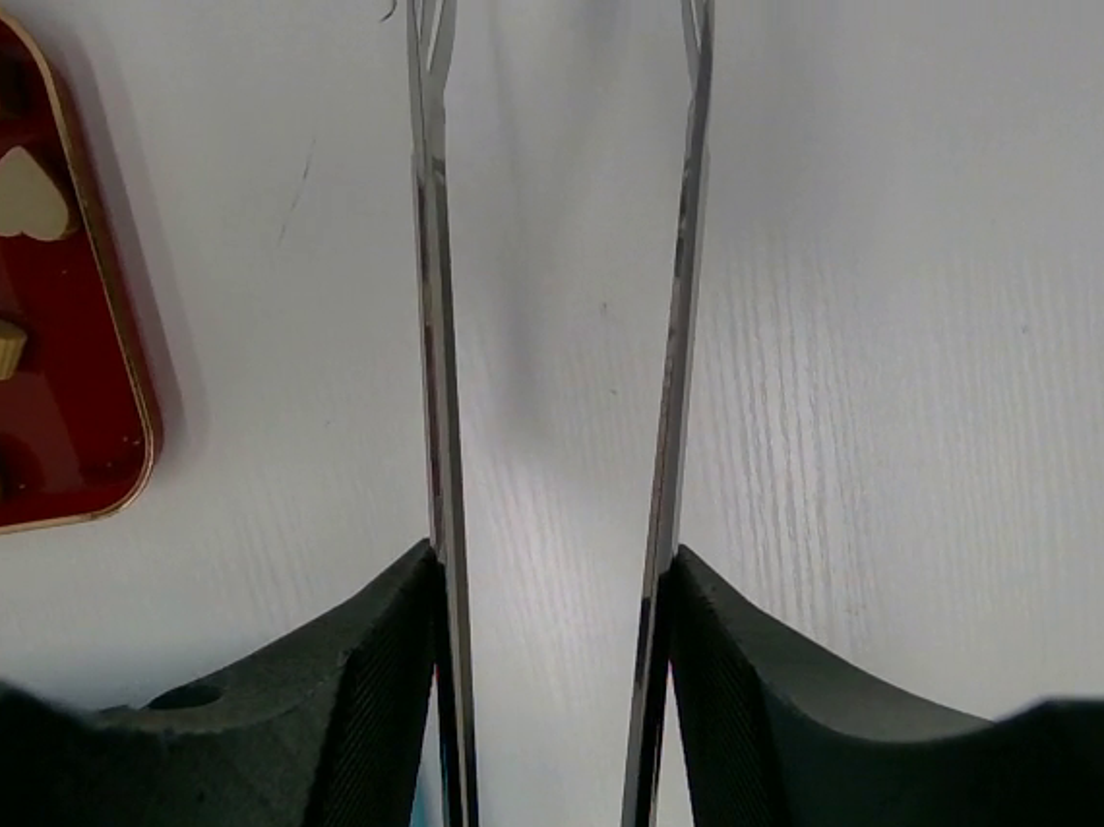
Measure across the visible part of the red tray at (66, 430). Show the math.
Real span ≈ 14.8 cm
Edge pixels: (51, 72), (51, 523)
Span in the image = 523 - 72 = 451 px
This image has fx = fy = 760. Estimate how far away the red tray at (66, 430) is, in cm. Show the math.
Distance from the camera = focal length × real span / span in the image = 760 × 14.8 / 451 = 24.9 cm
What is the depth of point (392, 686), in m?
0.100
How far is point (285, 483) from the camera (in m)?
0.277
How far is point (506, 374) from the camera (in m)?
0.266
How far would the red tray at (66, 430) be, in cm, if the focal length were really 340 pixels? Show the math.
Distance from the camera = focal length × real span / span in the image = 340 × 14.8 / 451 = 11.2 cm
